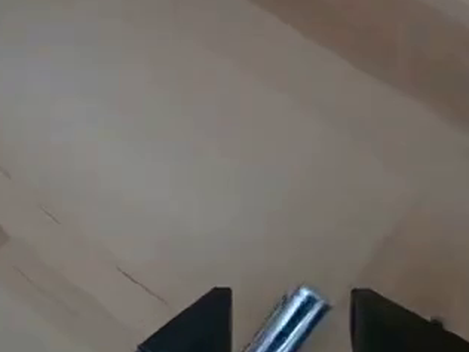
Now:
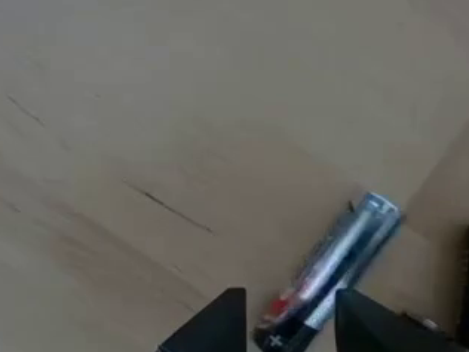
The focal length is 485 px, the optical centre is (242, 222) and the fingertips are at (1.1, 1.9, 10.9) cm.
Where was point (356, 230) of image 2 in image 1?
[290, 314]
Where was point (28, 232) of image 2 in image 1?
[43, 304]
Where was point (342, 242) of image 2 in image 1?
[276, 325]
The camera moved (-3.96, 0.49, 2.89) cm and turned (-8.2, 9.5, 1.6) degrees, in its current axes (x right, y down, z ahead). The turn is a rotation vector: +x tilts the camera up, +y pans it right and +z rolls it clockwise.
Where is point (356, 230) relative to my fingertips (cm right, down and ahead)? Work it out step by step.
In image 1: (290, 314)
Lens distortion: small
With the camera's turn undone = (290, 314) rotated by (8.2, -9.5, -1.6) degrees = (211, 243)
Parallax in x = 211 − 356 = -145 px
Pixels from centre = 211 − 242 = -31 px
Depth = (focal length × move right − pixels from centre × move ahead) / parallax = (485 × (-3.96) − (-31) × 2.89) / (-145) = (-1920.6 − (-89.59)) / (-145) = -1831.01 / (-145) = 12.6 cm
Right of the camera = (x − centre x) × depth / focal length = (356 − 242) × 12.6 / 485 = 3.0 cm
Down from the camera = (y − centre y) × depth / focal length = (230 − 222) × 12.6 / 485 = 0.2 cm
From the fingertips = (right, down, depth) − fingertips = (3.0, 0.2, 12.6) − (1.1, 1.9, 10.9) = (1.9, -1.7, 1.7) cm
Would closing now pinch that exact spot? no
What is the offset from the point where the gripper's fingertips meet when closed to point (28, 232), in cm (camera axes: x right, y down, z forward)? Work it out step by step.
In image 1: (43, 304)
Lens distortion: small
With the camera's turn undone = (43, 304) rotated by (8.2, -9.5, -1.6) degrees = (-53, 245)
Parallax in x = -53 − 28 = -81 px
Pixels from centre = -53 − 242 = -295 px
Depth = (focal length × move right − pixels from centre × move ahead) / parallax = (485 × (-3.96) − (-295) × 2.89) / (-81) = (-1920.6 − (-852.55)) / (-81) = -1068.05 / (-81) = 13.2 cm
Right of the camera = (x − centre x) × depth / focal length = (28 − 242) × 13.2 / 485 = -5.8 cm
Down from the camera = (y − centre y) × depth / focal length = (232 − 222) × 13.2 / 485 = 0.3 cm
From the fingertips = (right, down, depth) − fingertips = (-5.8, 0.3, 13.2) − (1.1, 1.9, 10.9) = (-6.9, -1.6, 2.3) cm
Would closing now pinch that exact spot? no
